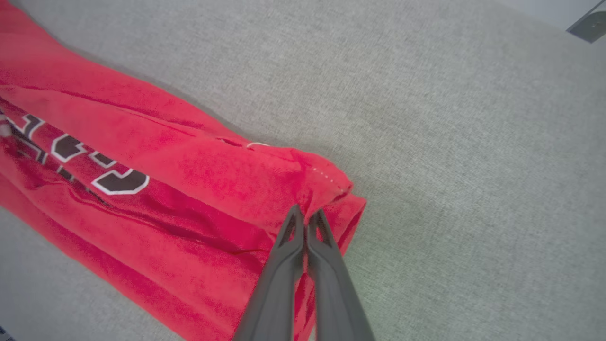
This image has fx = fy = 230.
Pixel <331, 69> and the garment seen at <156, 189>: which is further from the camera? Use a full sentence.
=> Comparing the garment seen at <156, 189> and pixel <331, 69>, the more distant object is pixel <331, 69>.
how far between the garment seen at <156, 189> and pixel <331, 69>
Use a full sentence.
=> The distance separating the garment seen at <156, 189> and pixel <331, 69> is roughly 15.5 cm.
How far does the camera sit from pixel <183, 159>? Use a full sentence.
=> The distance between the lens and pixel <183, 159> is 14.4 cm.
